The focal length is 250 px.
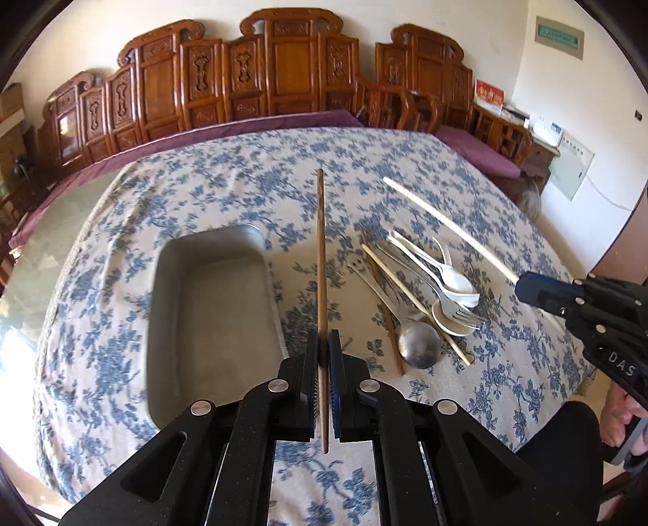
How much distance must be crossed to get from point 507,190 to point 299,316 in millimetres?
1318

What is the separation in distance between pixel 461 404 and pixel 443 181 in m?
0.45

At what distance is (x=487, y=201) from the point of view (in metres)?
0.45

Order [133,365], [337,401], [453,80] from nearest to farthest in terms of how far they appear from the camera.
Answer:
[337,401]
[133,365]
[453,80]

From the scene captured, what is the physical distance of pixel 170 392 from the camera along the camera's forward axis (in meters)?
0.18

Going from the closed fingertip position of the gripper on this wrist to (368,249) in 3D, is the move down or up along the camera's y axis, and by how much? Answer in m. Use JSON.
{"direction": "up", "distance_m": 0.068}

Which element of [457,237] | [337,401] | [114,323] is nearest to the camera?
[337,401]

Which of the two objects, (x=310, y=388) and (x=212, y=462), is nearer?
(x=212, y=462)

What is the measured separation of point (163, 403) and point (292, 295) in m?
0.18

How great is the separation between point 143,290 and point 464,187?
0.63 meters

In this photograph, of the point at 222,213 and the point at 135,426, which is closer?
the point at 135,426

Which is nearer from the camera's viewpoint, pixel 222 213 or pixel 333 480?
pixel 333 480

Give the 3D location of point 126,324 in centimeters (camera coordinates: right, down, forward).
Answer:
(-24.2, 6.0, 23.1)

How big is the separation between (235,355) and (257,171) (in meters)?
0.36

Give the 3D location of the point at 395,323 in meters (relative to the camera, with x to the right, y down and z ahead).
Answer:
(0.078, 0.052, 0.259)

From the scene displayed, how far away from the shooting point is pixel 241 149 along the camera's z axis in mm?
518

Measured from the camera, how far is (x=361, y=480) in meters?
0.16

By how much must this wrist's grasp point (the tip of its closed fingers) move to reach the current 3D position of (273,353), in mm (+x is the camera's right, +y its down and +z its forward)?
(-49, 42, 101)

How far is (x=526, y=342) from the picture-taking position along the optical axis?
242 millimetres

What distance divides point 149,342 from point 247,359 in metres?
0.10

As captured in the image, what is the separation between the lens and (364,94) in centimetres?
96.9

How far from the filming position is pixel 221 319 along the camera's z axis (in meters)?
0.25

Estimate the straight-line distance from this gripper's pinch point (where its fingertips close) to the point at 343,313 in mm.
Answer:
136

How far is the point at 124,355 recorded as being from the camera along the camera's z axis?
0.21 metres

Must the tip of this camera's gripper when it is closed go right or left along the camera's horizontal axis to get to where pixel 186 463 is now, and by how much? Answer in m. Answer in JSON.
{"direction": "left", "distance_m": 0.034}

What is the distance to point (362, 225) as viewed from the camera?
35.6 centimetres

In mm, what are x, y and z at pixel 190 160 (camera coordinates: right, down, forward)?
(-319, -275, 490)
